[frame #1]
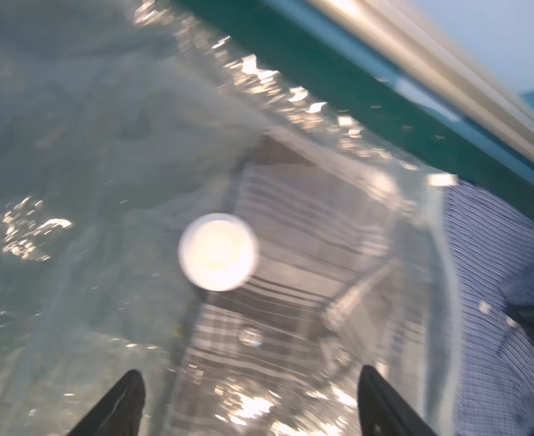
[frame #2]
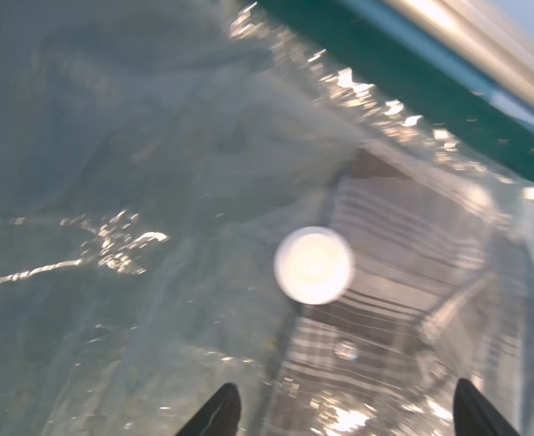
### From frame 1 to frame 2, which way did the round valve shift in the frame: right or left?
Right

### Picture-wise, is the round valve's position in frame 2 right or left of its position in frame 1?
Right

